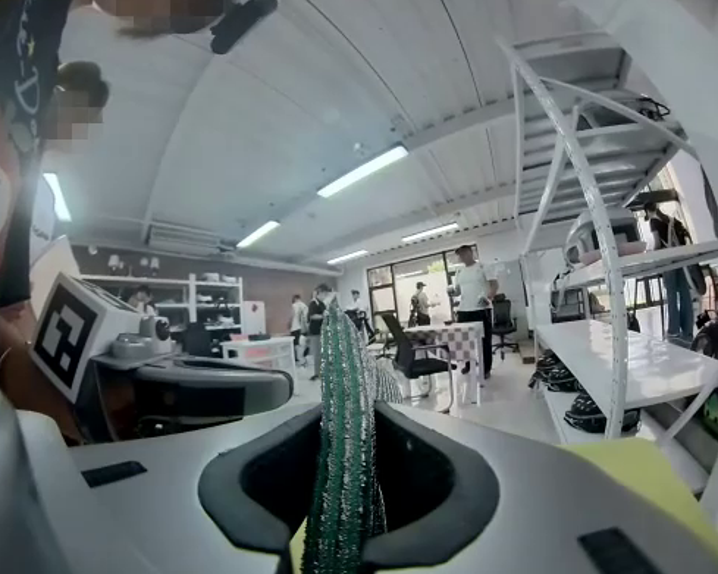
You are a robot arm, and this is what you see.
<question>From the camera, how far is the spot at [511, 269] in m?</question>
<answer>4.51</answer>
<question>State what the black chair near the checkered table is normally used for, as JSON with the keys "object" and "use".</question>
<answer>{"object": "black chair", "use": "sitting on"}</answer>
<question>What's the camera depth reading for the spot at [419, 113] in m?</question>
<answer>1.97</answer>
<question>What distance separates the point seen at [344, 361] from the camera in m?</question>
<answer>0.10</answer>
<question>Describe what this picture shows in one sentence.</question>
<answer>A wide-angle view of a bright indoor workspace with several people, tables, chairs and white shelving, with a green and silver textured upright piece in the foreground.</answer>
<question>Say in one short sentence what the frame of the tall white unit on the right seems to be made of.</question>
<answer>It seems to be made of painted metal.</answer>
